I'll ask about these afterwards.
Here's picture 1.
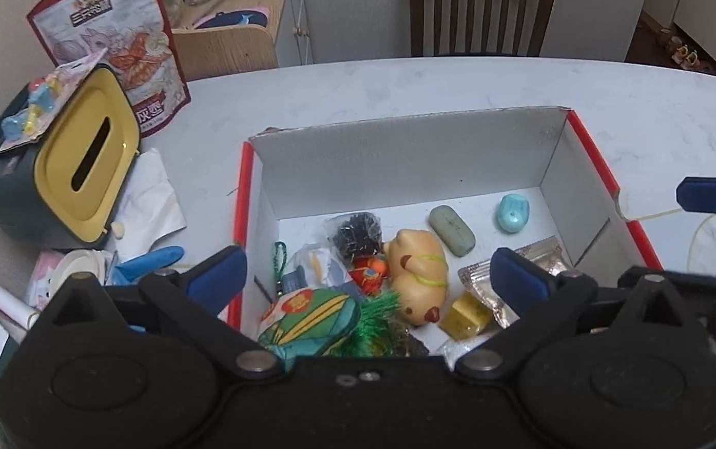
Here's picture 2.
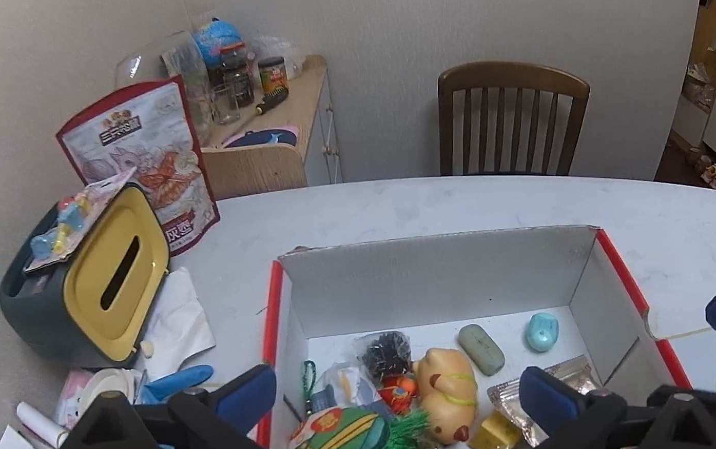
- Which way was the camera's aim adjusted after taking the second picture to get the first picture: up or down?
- Down.
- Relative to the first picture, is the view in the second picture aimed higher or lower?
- Higher.
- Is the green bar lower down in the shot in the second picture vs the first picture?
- Yes.
